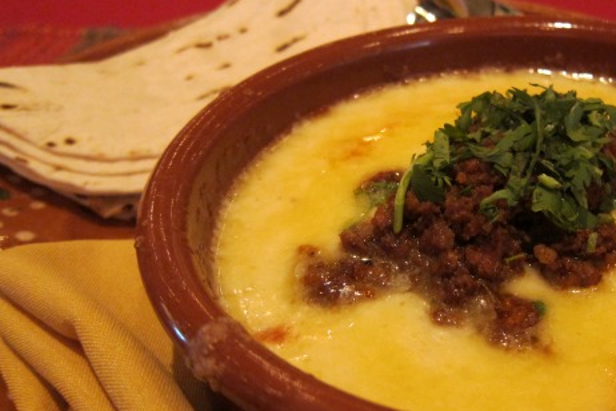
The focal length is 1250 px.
Give me the depth of the ground meat topping.
Around 24.5 centimetres
For the cilantro garnish and the metal utensil, whose distance to the camera is larger?
The metal utensil
What's the distance between the ground meat topping at (482, 234) and the cilantro garnish at (535, 158)?
Around 2.0 centimetres
